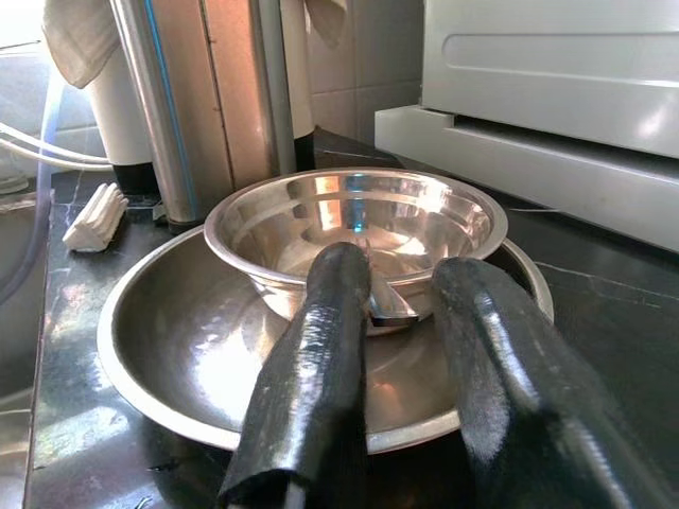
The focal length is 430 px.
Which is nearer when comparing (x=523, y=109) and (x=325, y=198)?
(x=325, y=198)

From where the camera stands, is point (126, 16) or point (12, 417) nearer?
point (126, 16)

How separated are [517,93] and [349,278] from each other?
0.38 meters

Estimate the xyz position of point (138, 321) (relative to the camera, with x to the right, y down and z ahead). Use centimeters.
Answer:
(-9.2, 3.2, 19.1)

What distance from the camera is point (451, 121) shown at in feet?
1.57

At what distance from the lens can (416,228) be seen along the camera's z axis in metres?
0.24

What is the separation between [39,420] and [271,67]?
25.7 cm

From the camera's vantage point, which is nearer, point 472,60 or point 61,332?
point 61,332

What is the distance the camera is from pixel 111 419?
172 millimetres

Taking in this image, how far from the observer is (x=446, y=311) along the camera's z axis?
84 millimetres

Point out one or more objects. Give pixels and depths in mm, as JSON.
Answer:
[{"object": "wider steel pan", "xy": [169, 339], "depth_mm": 198}]

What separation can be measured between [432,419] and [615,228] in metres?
0.29

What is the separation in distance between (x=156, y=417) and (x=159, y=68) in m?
0.24

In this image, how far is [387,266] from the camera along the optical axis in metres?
0.23

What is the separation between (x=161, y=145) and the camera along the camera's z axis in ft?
1.02

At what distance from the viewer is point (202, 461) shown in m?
0.15

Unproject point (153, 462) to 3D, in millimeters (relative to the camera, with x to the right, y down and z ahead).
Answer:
(-69, 78, 155)

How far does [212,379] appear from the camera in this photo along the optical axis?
184 millimetres
